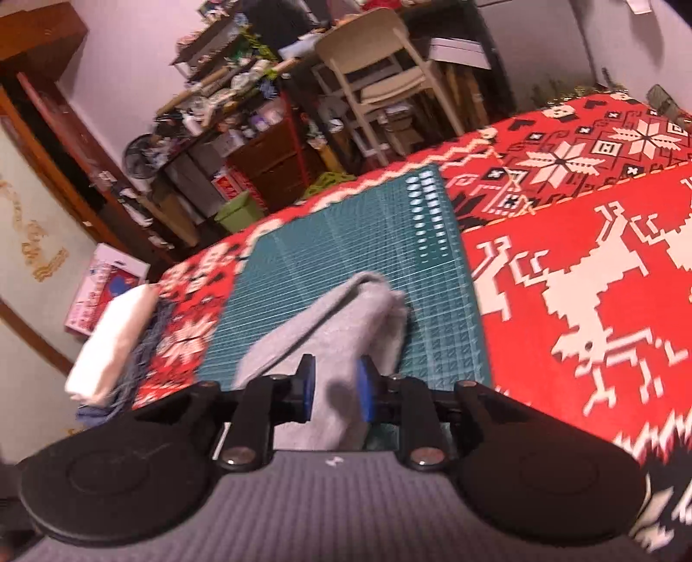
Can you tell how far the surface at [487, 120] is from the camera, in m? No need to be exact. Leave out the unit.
1.4
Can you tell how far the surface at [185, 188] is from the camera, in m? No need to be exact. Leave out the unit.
2.4
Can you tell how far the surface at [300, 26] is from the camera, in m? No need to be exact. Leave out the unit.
1.2
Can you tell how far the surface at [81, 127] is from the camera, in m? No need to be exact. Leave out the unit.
1.9
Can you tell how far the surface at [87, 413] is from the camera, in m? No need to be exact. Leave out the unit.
0.4
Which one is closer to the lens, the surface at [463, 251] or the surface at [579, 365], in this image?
surface at [579, 365]
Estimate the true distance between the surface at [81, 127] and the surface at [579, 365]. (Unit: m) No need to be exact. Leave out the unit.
3.2
